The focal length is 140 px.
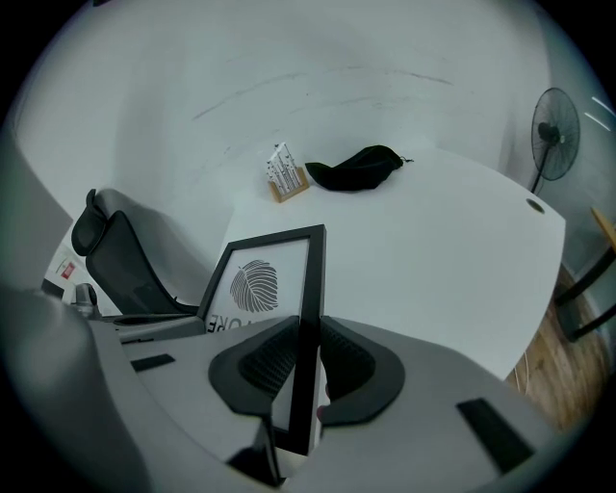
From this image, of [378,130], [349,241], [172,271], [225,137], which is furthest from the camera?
[172,271]

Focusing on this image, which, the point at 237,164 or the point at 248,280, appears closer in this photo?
the point at 248,280

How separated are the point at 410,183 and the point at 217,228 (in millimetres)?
647

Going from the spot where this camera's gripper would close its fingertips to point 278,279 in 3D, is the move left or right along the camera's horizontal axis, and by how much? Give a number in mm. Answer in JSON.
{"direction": "left", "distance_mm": 21}

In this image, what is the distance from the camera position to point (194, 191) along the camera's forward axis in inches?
15.76

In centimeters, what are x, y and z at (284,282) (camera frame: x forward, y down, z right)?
(13.4, 3.6, -2.2)

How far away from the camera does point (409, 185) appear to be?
0.962 ft

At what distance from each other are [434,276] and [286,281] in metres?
0.179

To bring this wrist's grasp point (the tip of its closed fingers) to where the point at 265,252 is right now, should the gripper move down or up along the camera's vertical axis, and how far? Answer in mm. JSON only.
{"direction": "up", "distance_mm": 44}

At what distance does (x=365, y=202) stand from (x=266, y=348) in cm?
29.9

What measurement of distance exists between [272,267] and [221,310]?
0.075 meters

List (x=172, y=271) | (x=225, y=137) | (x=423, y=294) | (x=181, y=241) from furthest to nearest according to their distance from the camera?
(x=172, y=271) > (x=181, y=241) > (x=225, y=137) > (x=423, y=294)

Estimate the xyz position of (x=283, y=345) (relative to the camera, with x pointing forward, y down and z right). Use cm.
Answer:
(8.2, 6.4, -1.5)

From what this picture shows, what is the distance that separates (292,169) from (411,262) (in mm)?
360

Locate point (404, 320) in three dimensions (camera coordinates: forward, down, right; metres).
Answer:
(0.127, 0.079, 0.102)

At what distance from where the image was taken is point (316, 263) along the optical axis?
0.435 ft

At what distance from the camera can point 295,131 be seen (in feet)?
1.211

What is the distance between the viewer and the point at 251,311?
0.425 ft

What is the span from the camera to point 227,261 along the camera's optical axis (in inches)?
6.60

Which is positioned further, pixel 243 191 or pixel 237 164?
pixel 243 191

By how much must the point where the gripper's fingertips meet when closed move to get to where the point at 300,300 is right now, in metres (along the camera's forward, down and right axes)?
(0.015, -0.004, 0.001)

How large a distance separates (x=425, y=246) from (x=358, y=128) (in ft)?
1.454

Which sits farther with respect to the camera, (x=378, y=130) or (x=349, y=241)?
(x=378, y=130)

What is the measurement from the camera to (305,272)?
13.3 centimetres

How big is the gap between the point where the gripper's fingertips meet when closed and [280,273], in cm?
4.5

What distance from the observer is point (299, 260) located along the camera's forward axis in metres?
0.140

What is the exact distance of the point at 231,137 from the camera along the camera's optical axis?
33.6 centimetres
